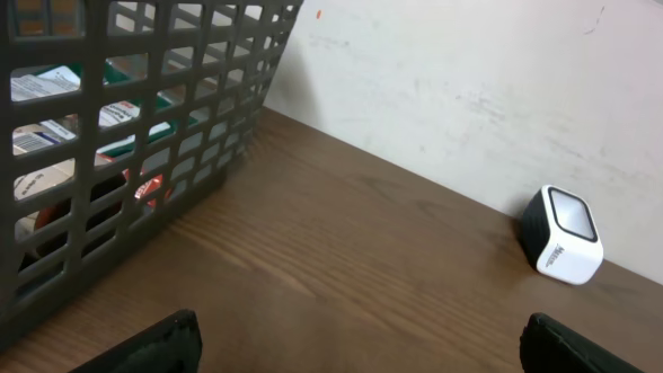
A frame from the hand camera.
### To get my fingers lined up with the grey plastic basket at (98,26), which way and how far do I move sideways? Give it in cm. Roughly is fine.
Looks like 10 cm left.

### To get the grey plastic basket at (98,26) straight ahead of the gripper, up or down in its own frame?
Go up.

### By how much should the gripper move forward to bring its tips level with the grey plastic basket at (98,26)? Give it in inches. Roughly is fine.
Around 3 in to go.

